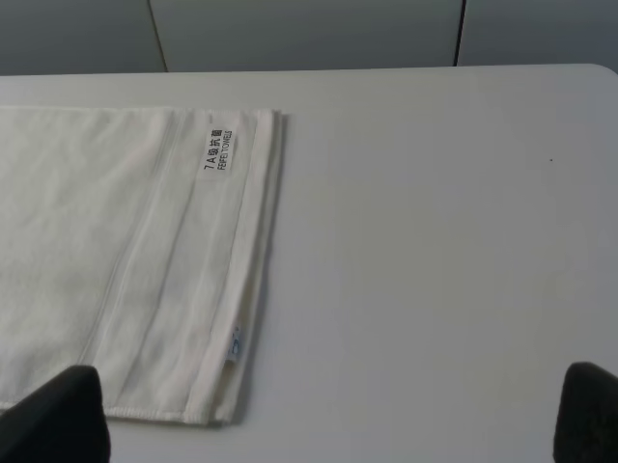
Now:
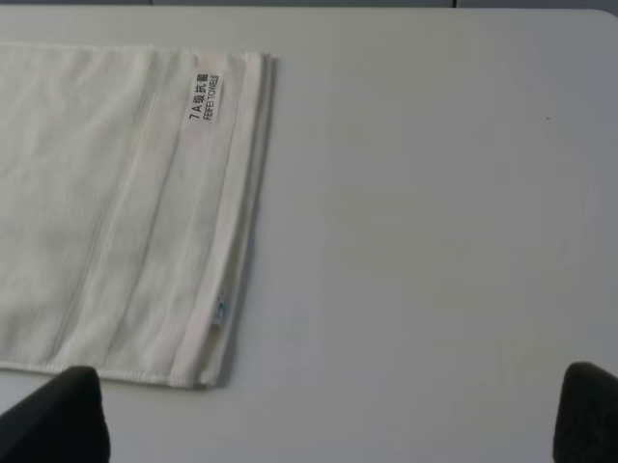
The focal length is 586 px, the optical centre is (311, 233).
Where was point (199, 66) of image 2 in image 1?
[213, 122]
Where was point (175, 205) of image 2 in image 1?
[190, 248]
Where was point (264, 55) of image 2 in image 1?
[275, 111]
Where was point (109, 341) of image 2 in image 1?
[123, 380]
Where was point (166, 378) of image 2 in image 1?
[181, 415]
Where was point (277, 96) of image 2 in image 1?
[288, 147]
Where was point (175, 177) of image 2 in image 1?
[190, 221]
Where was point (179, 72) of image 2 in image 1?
[194, 129]
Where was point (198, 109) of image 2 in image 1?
[212, 160]
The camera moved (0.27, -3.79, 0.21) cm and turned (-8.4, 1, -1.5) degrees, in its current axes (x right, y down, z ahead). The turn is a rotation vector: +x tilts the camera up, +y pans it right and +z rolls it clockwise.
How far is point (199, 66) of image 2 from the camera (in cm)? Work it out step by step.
In image 1: (213, 122)
Lens distortion: small
With the camera's turn undone = (213, 122) rotated by (8.4, -1, 1.5) degrees = (202, 26)
Parallax in y = 26 − 66 = -40 px
Pixels from centre = 26 − 233 = -207 px
Depth = (focal length × move down − pixels from centre × move ahead) / parallax = (586 × (-3.79) − (-207) × 0.21) / (-40) = (-2220.94 − (-43.47)) / (-40) = -2177.47 / (-40) = 54.4 cm
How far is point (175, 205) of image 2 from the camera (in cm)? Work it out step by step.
In image 1: (190, 248)
Lens distortion: small
With the camera's turn undone = (190, 248) rotated by (8.4, -1, 1.5) degrees = (179, 158)
Parallax in y = 158 − 205 = -47 px
Pixels from centre = 158 − 233 = -75 px
Depth = (focal length × move down − pixels from centre × move ahead) / parallax = (586 × (-3.79) − (-75) × 0.21) / (-47) = (-2220.94 − (-15.75)) / (-47) = -2205.19 / (-47) = 46.9 cm
